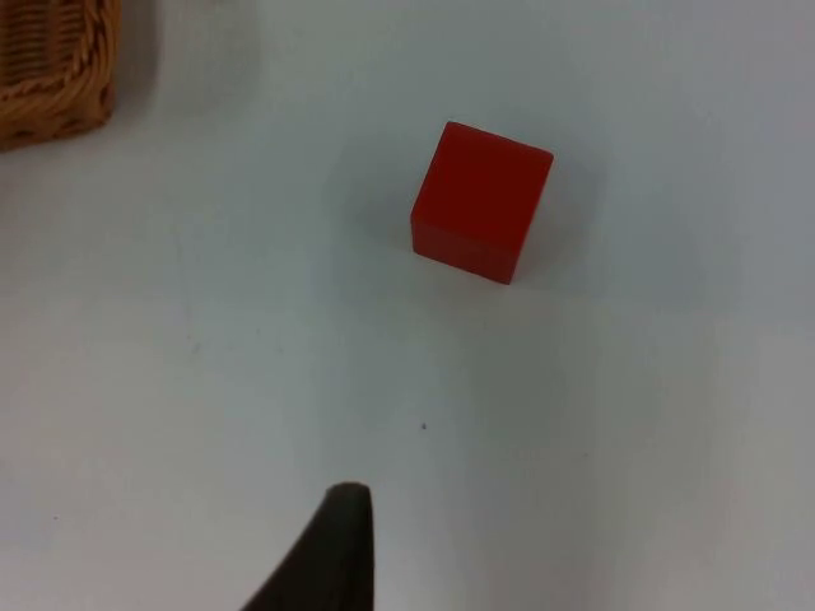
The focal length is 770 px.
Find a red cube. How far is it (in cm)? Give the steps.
Position in the image: (481, 200)
Edge pixels: (454, 266), (499, 136)
Apparent size = √((499 − 454)² + (266 − 136)²) = 138 px
Physical size ≈ 6.3 cm
Depth = focal length × physical size ÷ apparent size = 770 × 6.3 ÷ 138 = 35.2 cm
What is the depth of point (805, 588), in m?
0.330
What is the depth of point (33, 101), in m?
0.326
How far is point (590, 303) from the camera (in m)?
0.367
